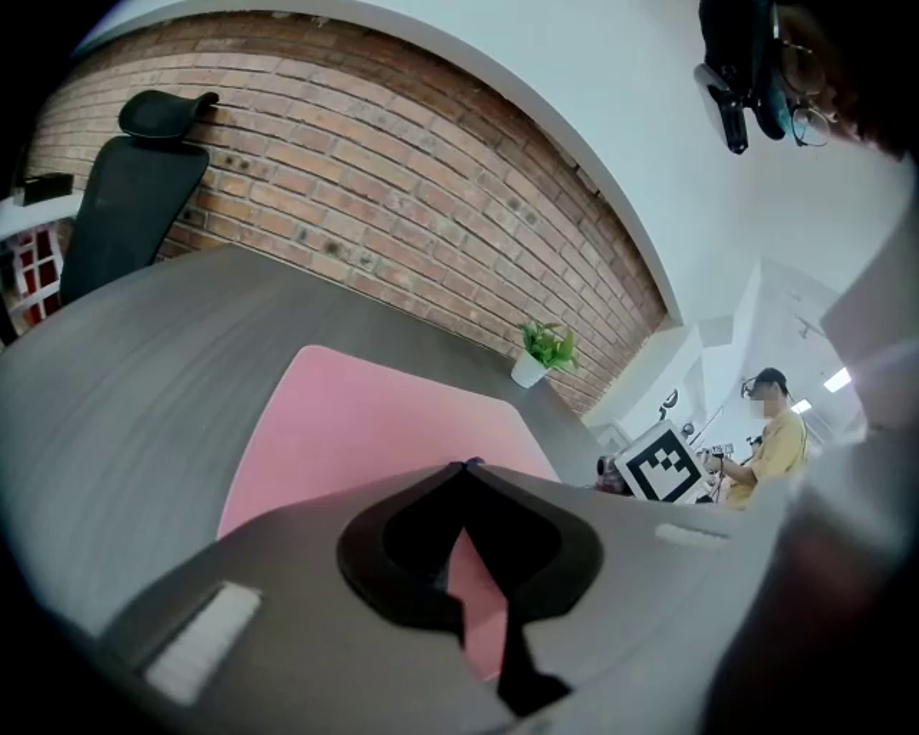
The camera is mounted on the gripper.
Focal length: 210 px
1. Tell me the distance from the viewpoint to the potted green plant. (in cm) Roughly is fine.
63
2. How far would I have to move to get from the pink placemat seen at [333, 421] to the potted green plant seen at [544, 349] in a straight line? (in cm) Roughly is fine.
58
